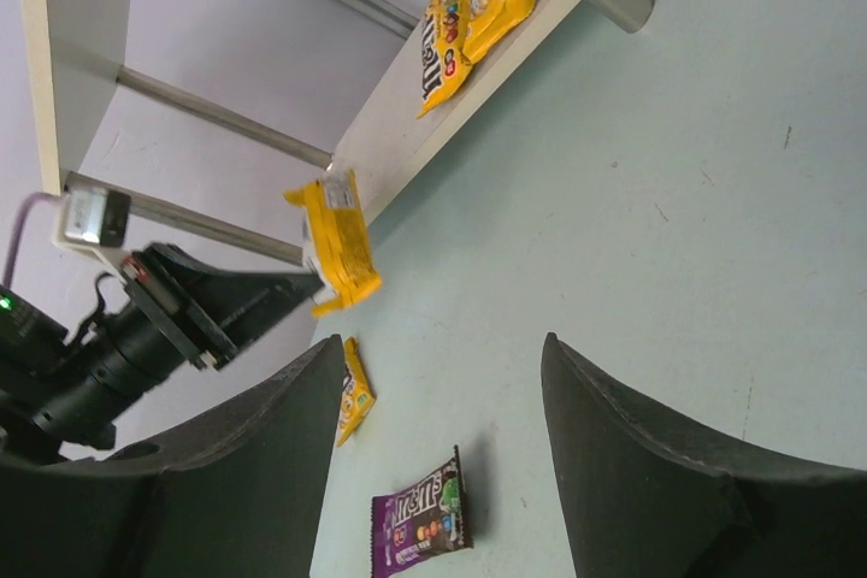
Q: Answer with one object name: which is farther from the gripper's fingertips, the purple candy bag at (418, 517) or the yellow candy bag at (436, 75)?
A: the yellow candy bag
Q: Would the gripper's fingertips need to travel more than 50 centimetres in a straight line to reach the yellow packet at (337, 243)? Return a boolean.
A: false
